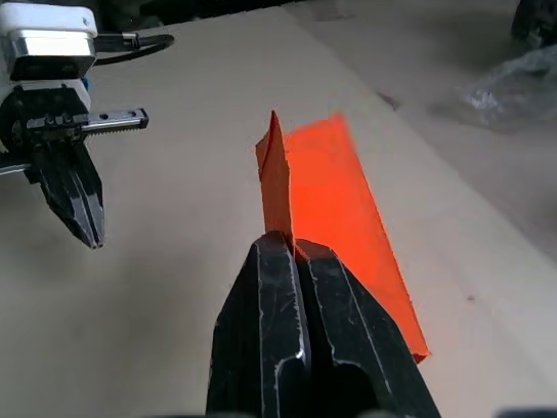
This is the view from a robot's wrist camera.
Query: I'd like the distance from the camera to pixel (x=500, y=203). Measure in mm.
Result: About 266 millimeters from the camera.
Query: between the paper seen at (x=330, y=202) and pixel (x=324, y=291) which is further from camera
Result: It would be the paper seen at (x=330, y=202).
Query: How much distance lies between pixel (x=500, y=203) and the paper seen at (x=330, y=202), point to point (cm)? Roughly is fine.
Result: I get 17 centimeters.
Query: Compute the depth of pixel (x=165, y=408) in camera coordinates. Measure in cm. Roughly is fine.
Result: It's about 19 centimeters away.
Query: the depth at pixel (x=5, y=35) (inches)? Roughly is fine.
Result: 7 inches.
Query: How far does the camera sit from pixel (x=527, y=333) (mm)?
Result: Looks like 202 millimeters.
